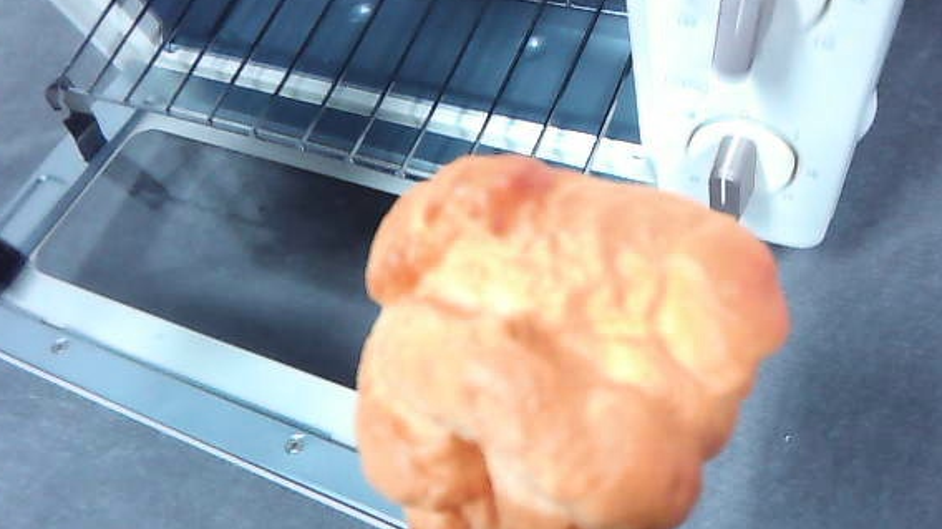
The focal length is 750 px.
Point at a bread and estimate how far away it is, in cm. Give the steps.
Pixel: (576, 329)
Edge pixels: (365, 349), (690, 507)
Apparent span = sqrt((690 - 365)^2 + (507 - 349)^2) = 361 px
Real span ≈ 4.1 cm
Distance = focal length * real span / apparent span = 750 * 4.1 / 361 = 8.5 cm
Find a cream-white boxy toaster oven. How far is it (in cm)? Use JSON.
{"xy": [259, 88], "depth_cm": 39.0}
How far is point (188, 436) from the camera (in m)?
0.347
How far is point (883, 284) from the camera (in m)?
0.308
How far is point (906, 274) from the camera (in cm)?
30.8
